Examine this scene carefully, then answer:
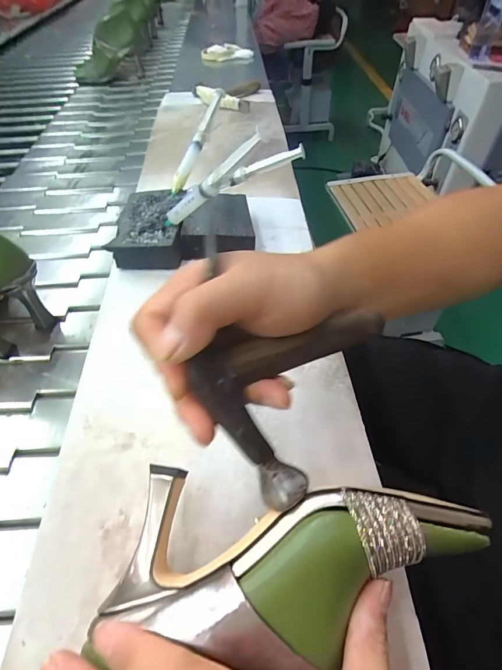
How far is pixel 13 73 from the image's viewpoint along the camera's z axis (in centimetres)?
130.4

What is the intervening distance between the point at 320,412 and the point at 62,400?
27.3 centimetres

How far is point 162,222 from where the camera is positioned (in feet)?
1.429

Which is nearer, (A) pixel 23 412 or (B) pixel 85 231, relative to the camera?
(A) pixel 23 412

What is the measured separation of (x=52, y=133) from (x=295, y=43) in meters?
1.799

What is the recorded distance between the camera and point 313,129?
2329 millimetres

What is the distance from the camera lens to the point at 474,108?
1160mm

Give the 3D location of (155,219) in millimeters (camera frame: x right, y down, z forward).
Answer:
(-118, -142, 442)

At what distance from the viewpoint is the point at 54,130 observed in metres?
0.877

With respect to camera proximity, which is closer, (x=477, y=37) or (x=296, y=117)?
(x=477, y=37)

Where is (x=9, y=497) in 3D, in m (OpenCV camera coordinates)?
(-0.217, 0.147, 0.323)

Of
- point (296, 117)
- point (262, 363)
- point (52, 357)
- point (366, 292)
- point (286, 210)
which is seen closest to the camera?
point (262, 363)

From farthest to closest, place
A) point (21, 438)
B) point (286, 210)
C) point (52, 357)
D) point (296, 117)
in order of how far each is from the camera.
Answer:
1. point (296, 117)
2. point (286, 210)
3. point (52, 357)
4. point (21, 438)

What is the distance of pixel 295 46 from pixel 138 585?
8.499 ft

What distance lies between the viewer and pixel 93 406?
315 mm

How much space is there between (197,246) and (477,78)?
1291mm

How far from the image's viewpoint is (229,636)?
6.72 inches

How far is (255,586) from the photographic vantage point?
0.582ft

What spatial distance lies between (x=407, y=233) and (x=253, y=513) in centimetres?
24.2

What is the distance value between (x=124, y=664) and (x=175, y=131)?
76.1 cm

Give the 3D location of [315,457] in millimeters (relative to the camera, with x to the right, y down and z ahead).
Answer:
(52, 98, 287)

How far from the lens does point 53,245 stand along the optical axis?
572mm

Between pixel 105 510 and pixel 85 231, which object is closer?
pixel 105 510
